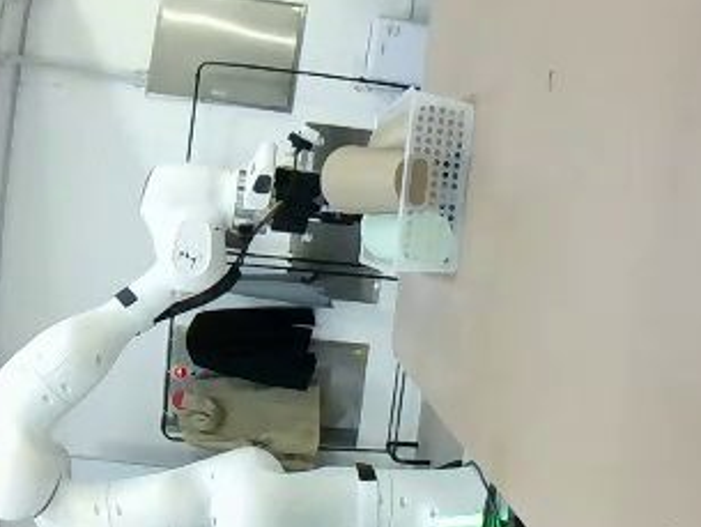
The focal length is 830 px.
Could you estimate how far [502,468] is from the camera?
69.2 cm

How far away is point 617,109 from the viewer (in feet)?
1.770

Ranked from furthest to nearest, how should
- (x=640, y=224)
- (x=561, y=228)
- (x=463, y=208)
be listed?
(x=463, y=208), (x=561, y=228), (x=640, y=224)

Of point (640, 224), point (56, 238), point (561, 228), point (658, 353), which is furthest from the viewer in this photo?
point (56, 238)

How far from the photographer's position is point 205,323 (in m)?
4.176

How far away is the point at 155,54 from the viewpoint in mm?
4125

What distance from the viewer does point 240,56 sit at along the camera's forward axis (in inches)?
164.79

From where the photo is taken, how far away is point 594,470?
0.512 m

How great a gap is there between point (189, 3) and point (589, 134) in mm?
3900

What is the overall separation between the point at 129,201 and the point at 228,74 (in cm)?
81.3

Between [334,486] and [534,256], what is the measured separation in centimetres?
52.9

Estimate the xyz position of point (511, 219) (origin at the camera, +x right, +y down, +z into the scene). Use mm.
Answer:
(146, -40, 749)

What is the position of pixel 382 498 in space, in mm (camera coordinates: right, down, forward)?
(41, 312, 1083)

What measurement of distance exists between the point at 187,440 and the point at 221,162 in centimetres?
141.5

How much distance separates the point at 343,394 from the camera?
440.5 centimetres

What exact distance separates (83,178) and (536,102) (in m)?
3.730

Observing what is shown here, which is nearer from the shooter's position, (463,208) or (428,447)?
(463,208)

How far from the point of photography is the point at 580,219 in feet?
1.929

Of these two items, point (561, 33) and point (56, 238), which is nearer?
point (561, 33)

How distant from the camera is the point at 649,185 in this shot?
1.587 feet

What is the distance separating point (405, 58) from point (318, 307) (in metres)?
1.354

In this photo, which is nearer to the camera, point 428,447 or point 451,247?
point 451,247

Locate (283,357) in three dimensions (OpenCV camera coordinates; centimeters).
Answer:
(-34.3, 47.8, 423.5)
